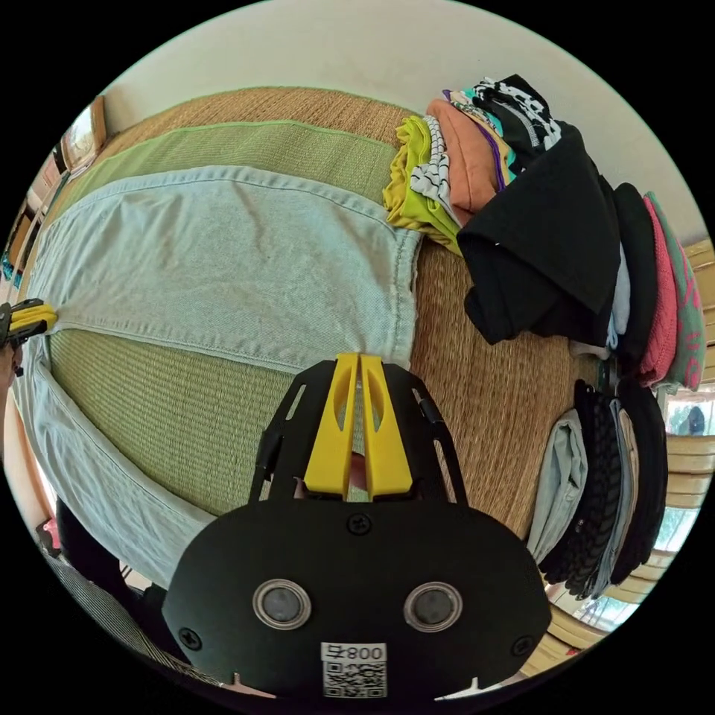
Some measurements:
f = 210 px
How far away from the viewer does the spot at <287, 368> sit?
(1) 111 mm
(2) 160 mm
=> (2) 160 mm
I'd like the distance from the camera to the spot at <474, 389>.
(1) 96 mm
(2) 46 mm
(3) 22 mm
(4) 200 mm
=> (4) 200 mm
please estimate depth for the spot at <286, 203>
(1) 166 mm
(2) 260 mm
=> (1) 166 mm
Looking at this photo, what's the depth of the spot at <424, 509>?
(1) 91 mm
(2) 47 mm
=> (2) 47 mm
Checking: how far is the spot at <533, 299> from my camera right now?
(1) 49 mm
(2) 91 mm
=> (2) 91 mm
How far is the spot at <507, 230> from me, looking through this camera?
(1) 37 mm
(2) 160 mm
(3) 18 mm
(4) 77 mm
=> (4) 77 mm
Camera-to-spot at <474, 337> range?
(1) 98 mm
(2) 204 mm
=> (2) 204 mm
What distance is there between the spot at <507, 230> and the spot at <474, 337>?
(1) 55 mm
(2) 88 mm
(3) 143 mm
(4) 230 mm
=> (3) 143 mm
